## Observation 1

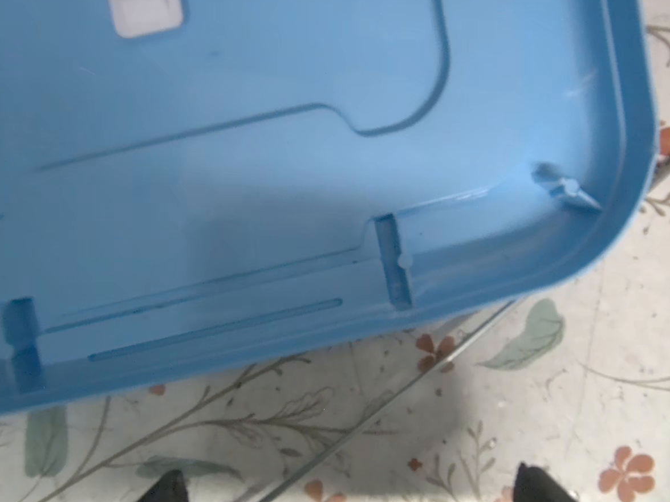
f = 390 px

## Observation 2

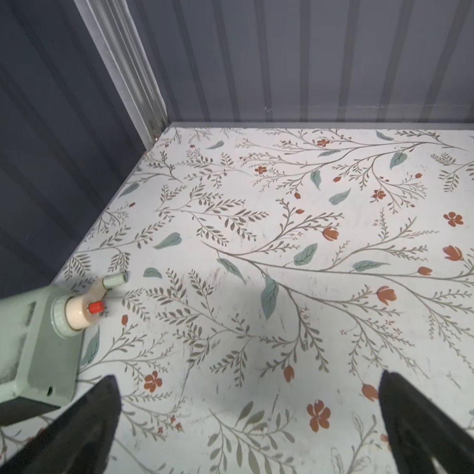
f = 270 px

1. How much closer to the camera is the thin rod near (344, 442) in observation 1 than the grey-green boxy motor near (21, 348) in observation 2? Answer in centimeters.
6.9 cm
